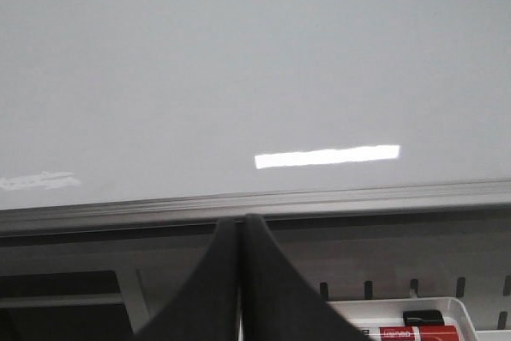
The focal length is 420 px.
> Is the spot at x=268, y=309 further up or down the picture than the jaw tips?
down
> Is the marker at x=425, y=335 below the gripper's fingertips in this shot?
yes
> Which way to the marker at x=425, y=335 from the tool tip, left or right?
right
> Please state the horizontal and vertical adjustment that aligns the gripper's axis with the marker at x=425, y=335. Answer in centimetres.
15.8 cm right, 21.6 cm down
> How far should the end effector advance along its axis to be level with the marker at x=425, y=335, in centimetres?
about 17.6 cm
